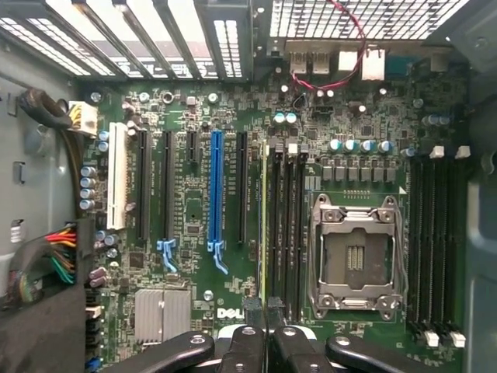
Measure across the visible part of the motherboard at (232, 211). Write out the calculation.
Real span ≈ 31.5 cm
Opposite edges: (83, 208), (464, 217)
Span in pixels = √((464 − 83)² + (217 − 208)²) = 381 px
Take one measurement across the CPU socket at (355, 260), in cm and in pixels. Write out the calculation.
Real span ≈ 8.4 cm
Opposite edges: (355, 309), (357, 207)
Span in pixels = √((357 − 355)² + (309 − 207)²) = 102 px
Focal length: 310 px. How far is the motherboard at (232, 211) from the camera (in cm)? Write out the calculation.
Distance from the camera = focal length × real span / span in pixels = 310 × 31.5 / 381 = 25.6 cm
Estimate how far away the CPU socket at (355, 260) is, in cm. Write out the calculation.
Distance from the camera = focal length × real span / span in pixels = 310 × 8.4 / 102 = 25.5 cm
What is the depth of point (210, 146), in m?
0.256
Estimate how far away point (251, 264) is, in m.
0.256
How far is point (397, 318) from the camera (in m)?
0.253
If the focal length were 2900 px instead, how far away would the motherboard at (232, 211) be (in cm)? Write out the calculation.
Distance from the camera = focal length × real span / span in pixels = 2900 × 31.5 / 381 = 239.8 cm
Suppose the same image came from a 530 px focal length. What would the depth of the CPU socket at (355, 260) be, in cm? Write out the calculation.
Distance from the camera = focal length × real span / span in pixels = 530 × 8.4 / 102 = 43.6 cm
